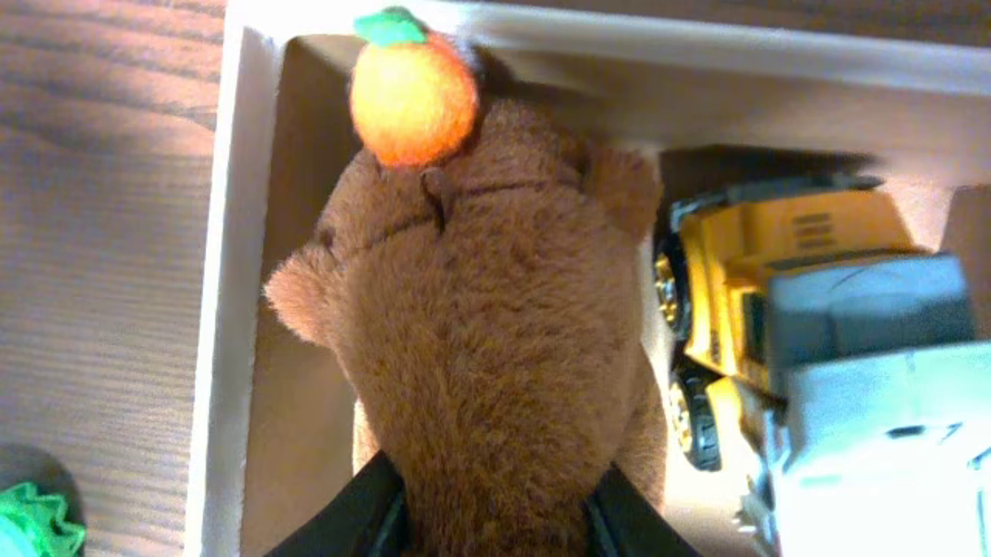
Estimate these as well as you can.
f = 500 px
Which way, right or left in the camera's view, would the truck move if kicked on the side turned away from the brown furry plush toy?
left
Which vertical rule-of-thirds line is the truck nearer to: right or left?
right
If a horizontal line sweeps up the photo from its bottom edge, which would it touch first, the brown furry plush toy or the truck?
the truck
Reading the picture downward from its upper edge, which comes last, the brown furry plush toy or the truck?
the truck
